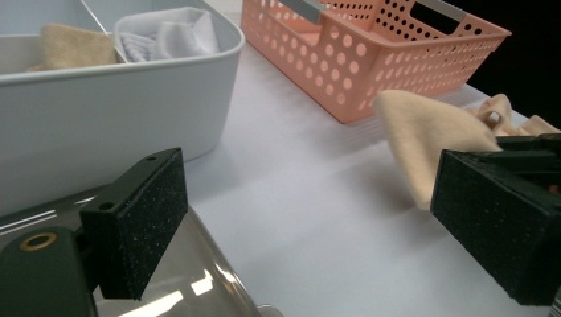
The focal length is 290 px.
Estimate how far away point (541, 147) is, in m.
0.174
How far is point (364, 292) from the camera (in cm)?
15.7
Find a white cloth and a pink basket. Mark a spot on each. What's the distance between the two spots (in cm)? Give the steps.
White cloth: pixel (166, 35), depth ~ 17.3 cm
Pink basket: pixel (365, 50), depth ~ 22.4 cm
Gap across the image ~ 13.6 cm
Depth gap = 22.4 - 17.3 = 5.1 cm
Distance = sqrt(gap across the image**2 + depth gap**2) = sqrt(13.6**2 + 5.1**2) = 14.5 cm
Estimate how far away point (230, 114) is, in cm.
24.2
